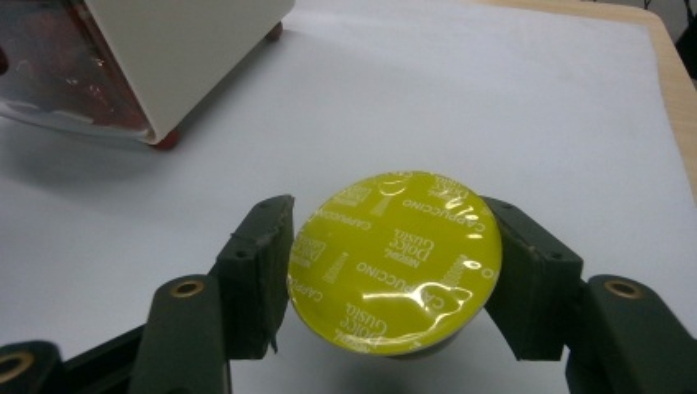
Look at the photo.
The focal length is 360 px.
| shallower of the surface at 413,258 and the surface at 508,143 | the surface at 413,258 |
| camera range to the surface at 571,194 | 16.6 cm |
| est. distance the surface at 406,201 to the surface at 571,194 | 12.5 cm |
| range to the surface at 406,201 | 8.0 cm |
